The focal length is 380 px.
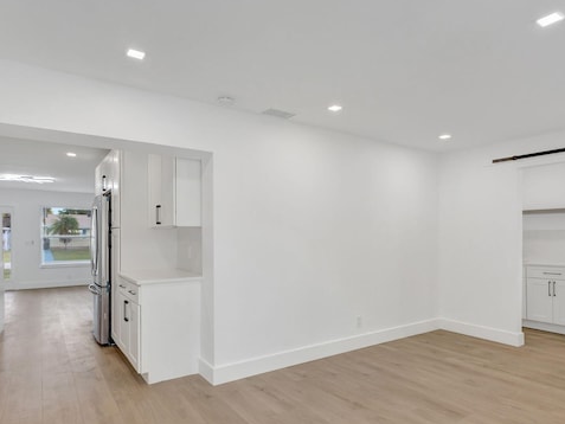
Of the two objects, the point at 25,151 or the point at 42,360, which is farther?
the point at 25,151

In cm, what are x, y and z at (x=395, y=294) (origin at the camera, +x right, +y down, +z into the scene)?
(144, 105, 475)

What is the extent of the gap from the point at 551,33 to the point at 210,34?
6.44ft

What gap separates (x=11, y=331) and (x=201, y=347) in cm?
346

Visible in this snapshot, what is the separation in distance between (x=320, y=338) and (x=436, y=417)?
152 cm

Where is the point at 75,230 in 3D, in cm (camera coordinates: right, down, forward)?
(-570, 52, 1037)

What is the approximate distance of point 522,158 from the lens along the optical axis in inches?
175

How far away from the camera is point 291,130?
12.9 feet

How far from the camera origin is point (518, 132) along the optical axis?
428cm

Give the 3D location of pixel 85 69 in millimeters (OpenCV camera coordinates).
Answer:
(-1375, -995, 2682)

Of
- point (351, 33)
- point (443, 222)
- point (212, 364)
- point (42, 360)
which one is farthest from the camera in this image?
point (443, 222)

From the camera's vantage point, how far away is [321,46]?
7.80 feet

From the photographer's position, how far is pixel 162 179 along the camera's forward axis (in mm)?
4102

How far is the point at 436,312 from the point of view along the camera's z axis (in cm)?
526

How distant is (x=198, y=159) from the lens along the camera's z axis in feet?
11.9

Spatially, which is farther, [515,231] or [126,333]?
[515,231]

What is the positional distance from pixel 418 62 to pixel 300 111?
1.30m

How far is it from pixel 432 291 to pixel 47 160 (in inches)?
241

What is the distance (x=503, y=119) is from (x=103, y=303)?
4847 mm

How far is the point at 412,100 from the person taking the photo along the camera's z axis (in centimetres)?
330

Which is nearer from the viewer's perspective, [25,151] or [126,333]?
[126,333]

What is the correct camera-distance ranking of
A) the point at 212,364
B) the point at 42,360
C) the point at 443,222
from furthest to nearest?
1. the point at 443,222
2. the point at 42,360
3. the point at 212,364

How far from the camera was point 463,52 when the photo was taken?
7.95 ft
